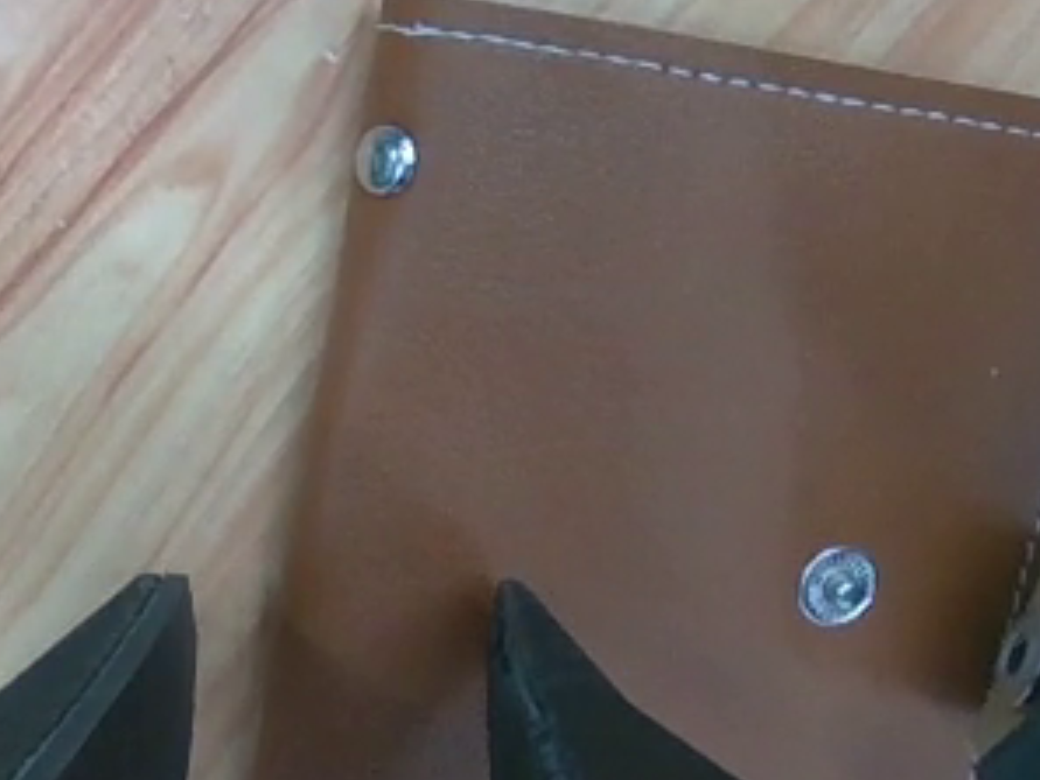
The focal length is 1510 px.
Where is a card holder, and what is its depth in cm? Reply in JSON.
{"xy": [733, 274], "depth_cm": 15.3}
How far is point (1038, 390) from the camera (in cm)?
16.1
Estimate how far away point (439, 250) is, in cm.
14.9
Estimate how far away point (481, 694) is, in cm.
16.1
